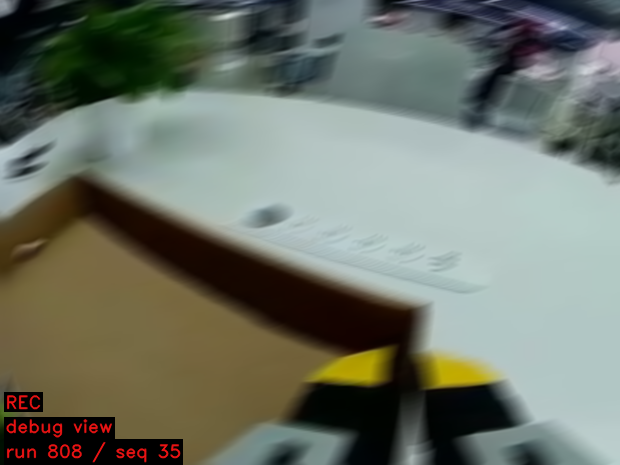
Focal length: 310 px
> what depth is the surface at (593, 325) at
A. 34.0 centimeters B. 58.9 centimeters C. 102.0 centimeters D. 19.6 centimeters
D.
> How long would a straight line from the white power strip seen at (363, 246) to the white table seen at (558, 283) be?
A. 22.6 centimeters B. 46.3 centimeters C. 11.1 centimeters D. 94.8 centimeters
A.
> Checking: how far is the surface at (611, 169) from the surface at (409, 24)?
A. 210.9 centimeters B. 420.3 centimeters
B.
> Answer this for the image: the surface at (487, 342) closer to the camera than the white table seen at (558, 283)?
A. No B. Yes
B.
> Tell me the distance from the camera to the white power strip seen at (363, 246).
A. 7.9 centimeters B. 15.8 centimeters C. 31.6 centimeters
C.
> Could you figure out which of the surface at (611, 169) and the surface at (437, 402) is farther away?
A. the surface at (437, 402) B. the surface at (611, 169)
B.
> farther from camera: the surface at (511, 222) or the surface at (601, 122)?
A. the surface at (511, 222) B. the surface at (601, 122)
B.
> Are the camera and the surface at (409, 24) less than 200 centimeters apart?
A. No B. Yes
A.
